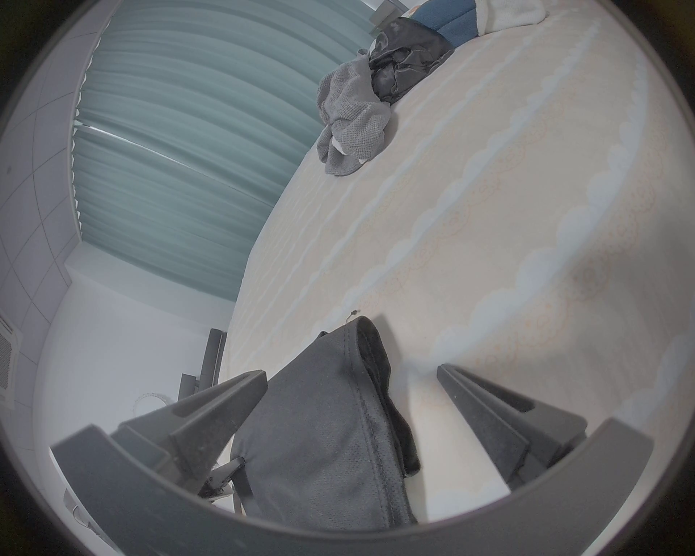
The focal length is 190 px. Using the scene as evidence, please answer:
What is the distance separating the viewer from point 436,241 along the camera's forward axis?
0.371 feet

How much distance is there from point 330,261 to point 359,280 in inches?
2.66

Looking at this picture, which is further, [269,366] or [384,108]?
[269,366]

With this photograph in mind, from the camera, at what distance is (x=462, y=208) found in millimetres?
103

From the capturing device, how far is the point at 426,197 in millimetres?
131

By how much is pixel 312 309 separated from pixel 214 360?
245.0cm

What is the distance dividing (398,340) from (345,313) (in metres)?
0.062

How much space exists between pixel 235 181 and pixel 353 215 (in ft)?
5.224

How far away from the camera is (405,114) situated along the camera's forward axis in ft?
0.661

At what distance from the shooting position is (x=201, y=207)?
4.506 ft

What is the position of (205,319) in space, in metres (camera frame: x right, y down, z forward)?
(-1.805, 0.519, 2.013)

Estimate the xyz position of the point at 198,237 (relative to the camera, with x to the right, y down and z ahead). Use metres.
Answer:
(-1.512, -0.424, 1.583)

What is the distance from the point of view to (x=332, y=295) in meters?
0.192

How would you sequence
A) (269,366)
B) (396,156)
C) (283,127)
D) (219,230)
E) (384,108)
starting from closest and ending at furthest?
(396,156) < (384,108) < (269,366) < (283,127) < (219,230)

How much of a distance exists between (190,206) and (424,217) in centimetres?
200.7

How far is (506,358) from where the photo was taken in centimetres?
6.2

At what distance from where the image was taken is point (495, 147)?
0.090 meters

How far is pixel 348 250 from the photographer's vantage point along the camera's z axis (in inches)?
7.76

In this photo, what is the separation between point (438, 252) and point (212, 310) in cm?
277.4

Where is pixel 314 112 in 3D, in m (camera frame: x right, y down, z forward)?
(-0.228, -1.150, 1.025)

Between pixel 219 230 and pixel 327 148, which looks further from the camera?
pixel 219 230

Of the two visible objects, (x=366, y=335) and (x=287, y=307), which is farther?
(x=287, y=307)

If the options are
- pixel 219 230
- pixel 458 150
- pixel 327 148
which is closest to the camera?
pixel 458 150
